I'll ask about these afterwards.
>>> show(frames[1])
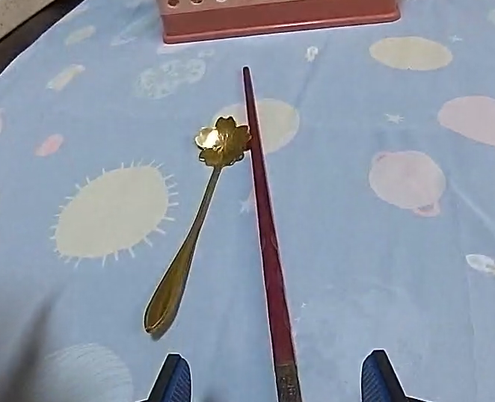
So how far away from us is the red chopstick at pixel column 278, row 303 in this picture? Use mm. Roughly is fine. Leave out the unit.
163
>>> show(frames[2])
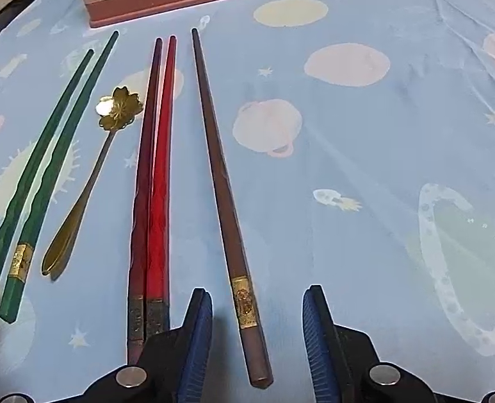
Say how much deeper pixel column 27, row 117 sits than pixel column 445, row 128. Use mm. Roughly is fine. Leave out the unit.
80
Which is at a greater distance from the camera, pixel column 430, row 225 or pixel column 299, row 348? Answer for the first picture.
pixel column 430, row 225
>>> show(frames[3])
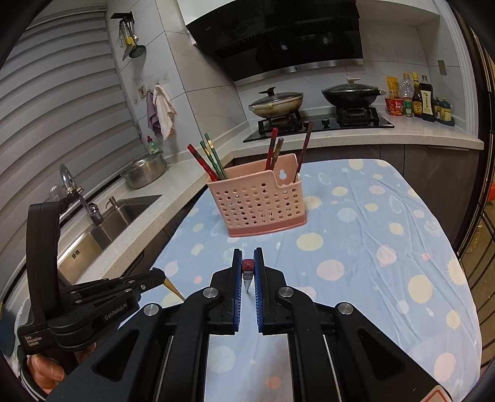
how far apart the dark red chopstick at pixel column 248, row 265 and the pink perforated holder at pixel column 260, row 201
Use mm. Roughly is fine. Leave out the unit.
275
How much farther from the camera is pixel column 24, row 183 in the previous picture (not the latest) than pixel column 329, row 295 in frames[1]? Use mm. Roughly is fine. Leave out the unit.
39
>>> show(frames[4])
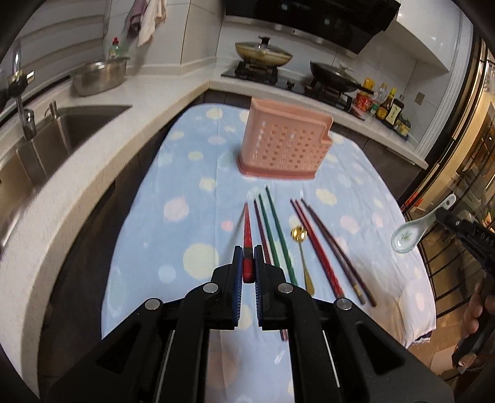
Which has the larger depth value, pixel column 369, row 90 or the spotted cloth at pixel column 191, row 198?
pixel column 369, row 90
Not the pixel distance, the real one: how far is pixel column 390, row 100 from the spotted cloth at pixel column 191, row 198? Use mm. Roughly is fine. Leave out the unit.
1391
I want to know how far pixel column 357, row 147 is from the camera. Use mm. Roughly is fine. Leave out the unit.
664
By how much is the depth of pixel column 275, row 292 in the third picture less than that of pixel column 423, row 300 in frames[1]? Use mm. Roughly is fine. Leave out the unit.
75
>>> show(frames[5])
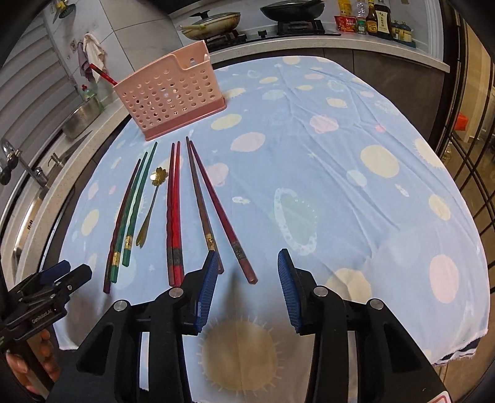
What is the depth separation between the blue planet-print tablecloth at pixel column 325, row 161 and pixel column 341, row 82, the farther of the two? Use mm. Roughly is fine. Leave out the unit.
116
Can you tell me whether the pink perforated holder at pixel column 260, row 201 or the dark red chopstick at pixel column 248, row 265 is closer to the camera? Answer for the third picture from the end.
dark red chopstick
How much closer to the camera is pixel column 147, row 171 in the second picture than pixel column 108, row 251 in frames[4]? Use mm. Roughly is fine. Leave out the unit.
103
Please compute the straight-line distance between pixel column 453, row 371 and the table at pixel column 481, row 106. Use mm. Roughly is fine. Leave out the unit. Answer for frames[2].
136
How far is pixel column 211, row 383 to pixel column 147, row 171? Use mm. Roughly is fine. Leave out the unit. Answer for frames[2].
105
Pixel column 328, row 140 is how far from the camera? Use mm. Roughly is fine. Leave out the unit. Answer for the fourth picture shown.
381
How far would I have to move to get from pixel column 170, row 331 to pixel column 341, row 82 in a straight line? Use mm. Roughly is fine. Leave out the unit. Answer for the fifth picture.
470
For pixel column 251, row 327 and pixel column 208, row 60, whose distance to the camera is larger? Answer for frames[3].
pixel column 208, row 60
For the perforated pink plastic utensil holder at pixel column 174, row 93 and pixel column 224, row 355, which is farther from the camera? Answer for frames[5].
perforated pink plastic utensil holder at pixel column 174, row 93
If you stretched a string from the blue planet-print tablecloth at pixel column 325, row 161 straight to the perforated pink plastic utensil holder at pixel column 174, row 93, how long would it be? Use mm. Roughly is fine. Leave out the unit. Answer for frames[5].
282
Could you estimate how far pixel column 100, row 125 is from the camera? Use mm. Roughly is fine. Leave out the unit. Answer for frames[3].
778
